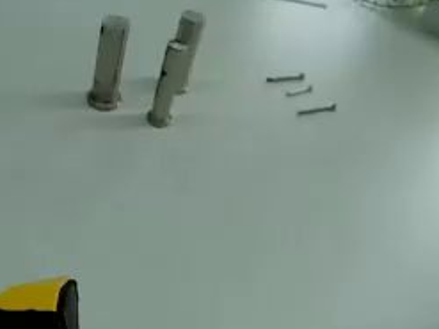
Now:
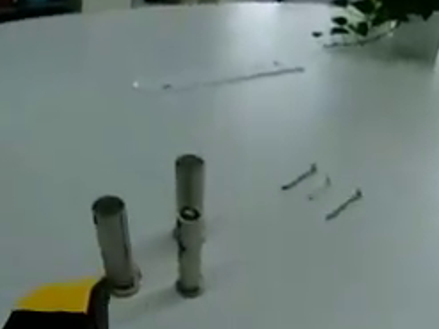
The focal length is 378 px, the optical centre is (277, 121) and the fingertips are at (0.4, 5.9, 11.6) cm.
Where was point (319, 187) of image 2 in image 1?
[300, 91]
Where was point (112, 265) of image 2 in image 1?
[100, 82]
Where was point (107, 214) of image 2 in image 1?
[111, 32]
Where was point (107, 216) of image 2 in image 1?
[110, 34]
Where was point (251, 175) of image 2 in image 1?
[245, 63]
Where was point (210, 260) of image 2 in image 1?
[183, 108]
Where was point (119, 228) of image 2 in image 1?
[114, 49]
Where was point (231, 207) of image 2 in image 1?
[217, 76]
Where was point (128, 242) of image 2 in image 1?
[120, 70]
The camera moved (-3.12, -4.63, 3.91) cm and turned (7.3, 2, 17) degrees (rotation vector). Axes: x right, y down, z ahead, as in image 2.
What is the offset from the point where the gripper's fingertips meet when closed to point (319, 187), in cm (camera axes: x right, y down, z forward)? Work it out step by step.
Match in image 1: (300, 91)
Lens distortion: small
With the camera's turn undone = (300, 91) rotated by (-7.3, -2, -17) degrees = (284, 135)
Shift in y = 135 - 187 = -52 px
Pixels from centre = 135 - 121 = 14 px
Depth = (focal length * move down - pixels from centre * move ahead) / shift = (378 * (-4.63) - 14 * 3.91) / (-52) = (-1750.14 - 54.74) / (-52) = -1804.88 / (-52) = 34.7 cm
Right of the camera ~ 3.8 cm
Down from the camera ~ 6.2 cm
Offset = (right, down, depth) - fingertips = (3.8, 6.2, 34.7) - (0.4, 5.9, 11.6) = (3.4, 0.3, 23.1) cm
Would the fingertips close on that exact spot? no
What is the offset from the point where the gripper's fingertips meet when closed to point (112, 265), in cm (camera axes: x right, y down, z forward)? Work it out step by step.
Match in image 1: (100, 82)
Lens distortion: too large to triangulate
Depth ~ 19.3 cm
Right of the camera ~ -9.6 cm
Down from the camera ~ 8.4 cm
Offset = (right, down, depth) - fingertips = (-9.6, 8.4, 19.3) - (0.4, 5.9, 11.6) = (-10.0, 2.5, 7.7) cm
Would the fingertips close on that exact spot? no
